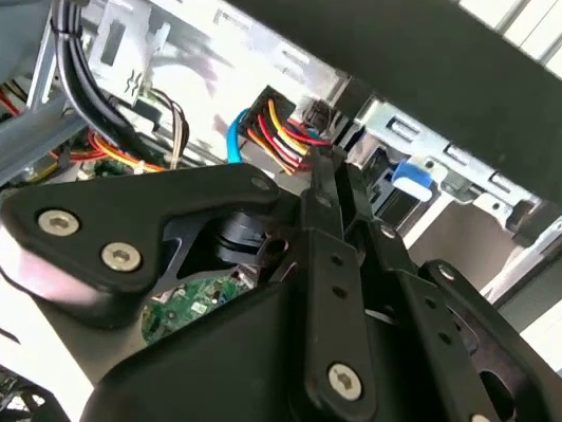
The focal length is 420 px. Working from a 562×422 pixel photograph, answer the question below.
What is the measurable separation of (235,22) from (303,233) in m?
0.076

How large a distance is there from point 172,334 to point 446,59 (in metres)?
0.117

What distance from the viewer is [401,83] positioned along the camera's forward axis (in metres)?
0.137

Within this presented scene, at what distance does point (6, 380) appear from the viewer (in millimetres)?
366

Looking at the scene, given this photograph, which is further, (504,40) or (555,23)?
(555,23)

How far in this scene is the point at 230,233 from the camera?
0.113 m

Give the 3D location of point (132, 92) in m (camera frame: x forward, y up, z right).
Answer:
(0.264, 0.074, -0.093)

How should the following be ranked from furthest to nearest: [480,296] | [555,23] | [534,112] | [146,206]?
[555,23] > [534,112] > [480,296] > [146,206]

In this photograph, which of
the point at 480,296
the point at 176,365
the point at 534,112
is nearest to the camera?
the point at 176,365

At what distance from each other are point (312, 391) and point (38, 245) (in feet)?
0.159

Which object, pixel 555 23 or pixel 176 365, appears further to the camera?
pixel 555 23

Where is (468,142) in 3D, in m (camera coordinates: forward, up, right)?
(0.145, 0.024, 0.066)

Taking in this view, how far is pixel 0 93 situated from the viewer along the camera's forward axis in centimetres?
27.7

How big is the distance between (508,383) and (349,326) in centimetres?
4.8

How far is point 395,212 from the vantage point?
185mm

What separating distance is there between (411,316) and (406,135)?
83 mm

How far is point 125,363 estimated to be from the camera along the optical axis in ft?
0.203

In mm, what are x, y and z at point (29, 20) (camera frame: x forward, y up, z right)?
(263, 119, -157)

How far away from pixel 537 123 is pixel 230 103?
230 mm

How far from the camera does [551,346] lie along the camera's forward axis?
42.2 cm

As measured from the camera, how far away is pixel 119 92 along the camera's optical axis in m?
0.265

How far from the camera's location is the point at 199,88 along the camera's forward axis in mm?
320

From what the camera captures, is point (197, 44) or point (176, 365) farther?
point (197, 44)
